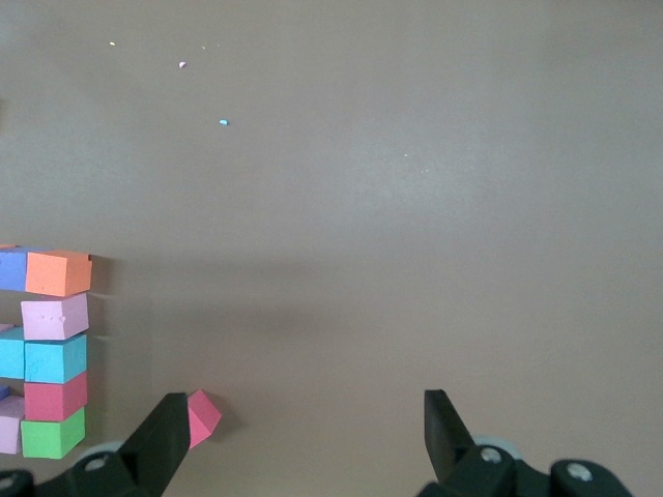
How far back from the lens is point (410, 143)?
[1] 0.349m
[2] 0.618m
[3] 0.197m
[2]
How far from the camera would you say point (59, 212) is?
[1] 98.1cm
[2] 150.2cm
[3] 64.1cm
[3]
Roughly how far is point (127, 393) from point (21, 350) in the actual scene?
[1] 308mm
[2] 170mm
[2]
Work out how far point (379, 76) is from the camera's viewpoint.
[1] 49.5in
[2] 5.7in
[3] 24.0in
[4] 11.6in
[3]
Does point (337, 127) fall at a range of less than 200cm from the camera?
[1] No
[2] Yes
[2]
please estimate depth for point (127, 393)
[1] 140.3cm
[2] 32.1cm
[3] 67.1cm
[3]
